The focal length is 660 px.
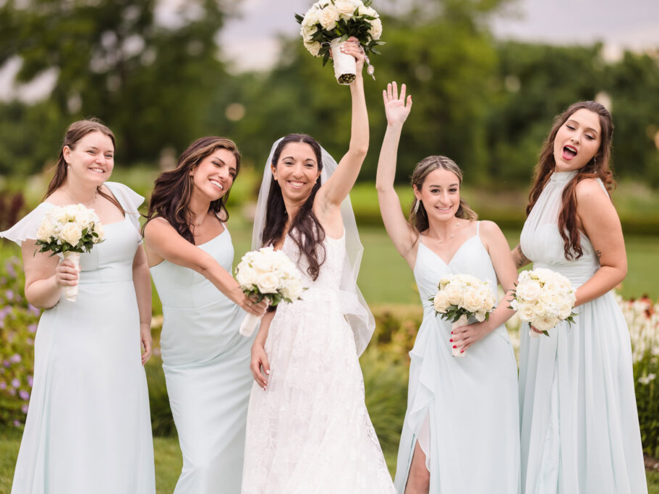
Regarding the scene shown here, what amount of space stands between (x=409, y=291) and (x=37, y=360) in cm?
1246

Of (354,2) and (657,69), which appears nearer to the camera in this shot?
(354,2)

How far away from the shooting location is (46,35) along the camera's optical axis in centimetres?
3653

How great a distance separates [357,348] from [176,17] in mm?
38518

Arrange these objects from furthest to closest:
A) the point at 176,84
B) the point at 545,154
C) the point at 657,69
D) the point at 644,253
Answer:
the point at 657,69 > the point at 176,84 > the point at 644,253 > the point at 545,154

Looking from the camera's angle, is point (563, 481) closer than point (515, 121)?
Yes

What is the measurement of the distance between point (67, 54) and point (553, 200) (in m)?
36.5

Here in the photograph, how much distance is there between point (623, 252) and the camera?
171 inches

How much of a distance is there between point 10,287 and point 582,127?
240 inches

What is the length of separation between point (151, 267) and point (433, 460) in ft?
7.50

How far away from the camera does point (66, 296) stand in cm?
382

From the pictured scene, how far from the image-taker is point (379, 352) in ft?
28.0

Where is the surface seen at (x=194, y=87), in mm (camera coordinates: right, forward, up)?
(-8063, 39189, 9526)

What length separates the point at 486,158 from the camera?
166 ft

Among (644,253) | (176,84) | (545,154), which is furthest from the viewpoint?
(176,84)

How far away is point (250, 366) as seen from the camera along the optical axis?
13.9 ft

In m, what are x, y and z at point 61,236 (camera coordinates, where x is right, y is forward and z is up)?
(-1.50, 3.68, 0.06)

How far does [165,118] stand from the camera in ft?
128

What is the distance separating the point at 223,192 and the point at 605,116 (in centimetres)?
266

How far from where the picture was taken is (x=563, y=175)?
4.62 meters

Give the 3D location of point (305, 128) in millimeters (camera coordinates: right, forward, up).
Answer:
(-1691, 46636, 8389)

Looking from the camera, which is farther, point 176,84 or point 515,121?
point 515,121

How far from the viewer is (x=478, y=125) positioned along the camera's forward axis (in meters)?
47.7
